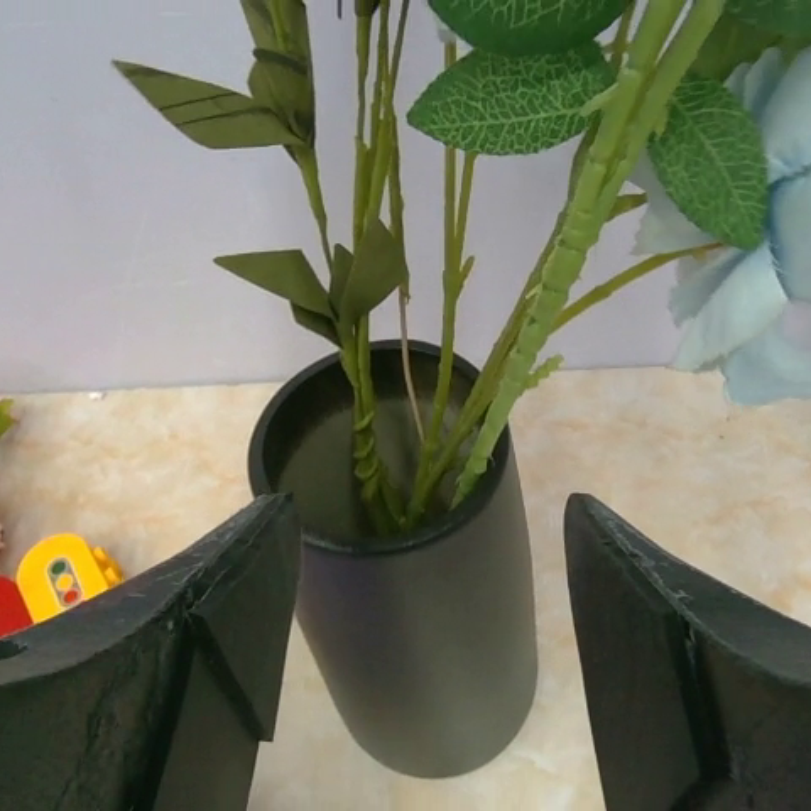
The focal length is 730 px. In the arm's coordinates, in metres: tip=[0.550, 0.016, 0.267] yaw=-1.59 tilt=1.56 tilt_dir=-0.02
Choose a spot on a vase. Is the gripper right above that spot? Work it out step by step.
Vase: at (413, 598)
Going straight down, the gripper lands at: (472, 787)
Offset right in the image ~ -0.009 m
Offset up in the image ~ 0.006 m
Image right, in the arm's axes = (cos(yaw), sin(yaw)) = (cos(-1.59), sin(-1.59)) = (-0.019, -1.000)
Image up, in the arm's axes = (-sin(yaw), cos(yaw)) = (1.000, -0.019)
Move = offset right * image right + offset up * image up = -0.009 * (-0.019, -1.000) + 0.006 * (1.000, -0.019) = (0.006, 0.009) m
Goal = tip + move = (0.550, 0.016) + (0.006, 0.009) = (0.556, 0.025) m
Length of the move = sqrt(0.006**2 + 0.009**2) = 0.011 m
Lined up (within 0.02 m)? 0.011 < 0.02, so yes
